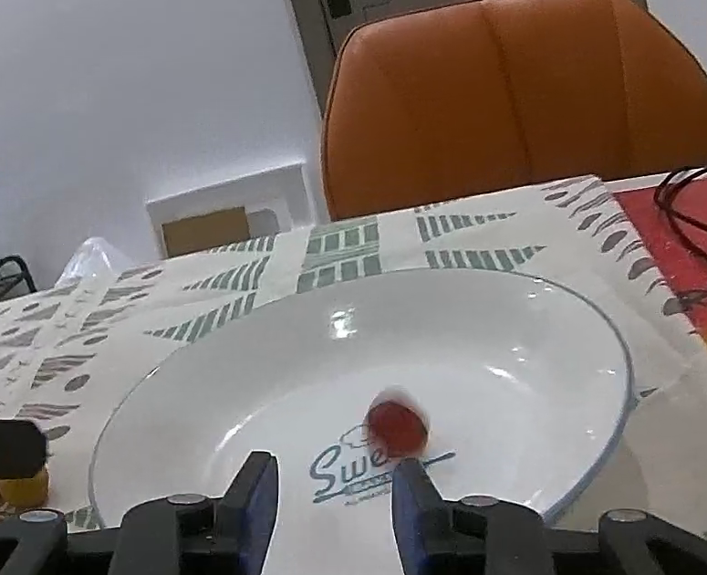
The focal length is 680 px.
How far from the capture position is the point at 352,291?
0.344m

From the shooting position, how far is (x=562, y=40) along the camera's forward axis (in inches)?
29.86

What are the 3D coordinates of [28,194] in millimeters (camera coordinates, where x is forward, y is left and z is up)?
(1868, 969, 283)

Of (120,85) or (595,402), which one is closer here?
(595,402)

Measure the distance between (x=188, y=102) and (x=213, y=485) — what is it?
1.631 metres

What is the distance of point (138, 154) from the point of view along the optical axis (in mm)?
1805

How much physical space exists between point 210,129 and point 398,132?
3.734 ft

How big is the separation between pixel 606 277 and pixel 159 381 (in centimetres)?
23.2

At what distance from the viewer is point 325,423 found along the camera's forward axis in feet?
0.974

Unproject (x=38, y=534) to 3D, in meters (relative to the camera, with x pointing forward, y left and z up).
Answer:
(0.079, 0.041, -0.032)

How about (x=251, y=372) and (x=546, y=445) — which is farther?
(x=251, y=372)

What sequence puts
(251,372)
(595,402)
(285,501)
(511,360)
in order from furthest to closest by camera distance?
(251,372) → (511,360) → (285,501) → (595,402)

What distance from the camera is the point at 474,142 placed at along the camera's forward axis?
77.7 cm

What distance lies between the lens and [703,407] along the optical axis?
224mm

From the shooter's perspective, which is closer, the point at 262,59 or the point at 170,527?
the point at 170,527

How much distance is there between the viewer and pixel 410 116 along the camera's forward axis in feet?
2.484

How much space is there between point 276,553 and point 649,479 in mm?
134

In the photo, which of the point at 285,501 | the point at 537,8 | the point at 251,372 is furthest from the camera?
the point at 537,8

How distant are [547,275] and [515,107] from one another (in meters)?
0.466

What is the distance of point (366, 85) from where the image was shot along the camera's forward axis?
0.748m

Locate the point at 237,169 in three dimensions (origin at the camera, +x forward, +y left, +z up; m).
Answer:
(1.807, 0.311, 0.320)

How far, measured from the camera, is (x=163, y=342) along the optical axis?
1.354 ft

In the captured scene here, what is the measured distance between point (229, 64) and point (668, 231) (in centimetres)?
149.1
